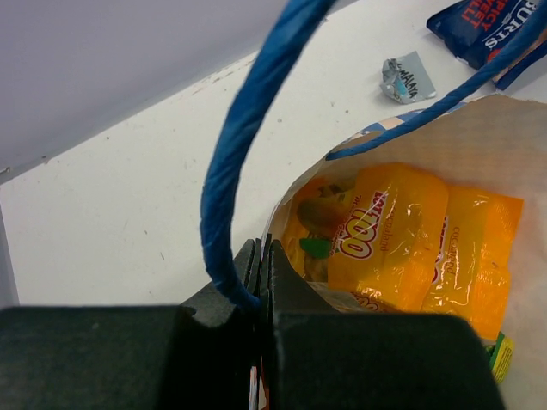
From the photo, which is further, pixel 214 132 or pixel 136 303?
pixel 214 132

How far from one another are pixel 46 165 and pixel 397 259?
0.59 meters

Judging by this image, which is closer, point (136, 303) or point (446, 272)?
point (446, 272)

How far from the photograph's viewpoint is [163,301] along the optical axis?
0.45 m

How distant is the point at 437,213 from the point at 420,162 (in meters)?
0.05

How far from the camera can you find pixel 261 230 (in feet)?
1.55

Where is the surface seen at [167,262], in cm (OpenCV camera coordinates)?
(-15.0, 8.1, 47.4)

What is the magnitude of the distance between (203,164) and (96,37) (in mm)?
248

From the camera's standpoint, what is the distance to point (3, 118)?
0.53 metres

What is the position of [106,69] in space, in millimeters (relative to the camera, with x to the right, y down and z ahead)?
(-275, -223, 553)

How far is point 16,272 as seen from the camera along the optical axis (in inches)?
19.81

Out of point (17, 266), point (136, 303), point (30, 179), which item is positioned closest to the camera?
point (136, 303)

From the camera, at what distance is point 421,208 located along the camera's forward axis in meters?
0.30

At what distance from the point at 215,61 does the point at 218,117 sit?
137 mm

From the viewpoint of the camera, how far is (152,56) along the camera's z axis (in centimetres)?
57.5

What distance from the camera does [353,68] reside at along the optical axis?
56.9 cm

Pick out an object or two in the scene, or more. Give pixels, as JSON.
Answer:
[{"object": "thin blue cord handle", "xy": [224, 180]}]

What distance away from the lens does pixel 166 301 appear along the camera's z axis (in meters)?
0.45
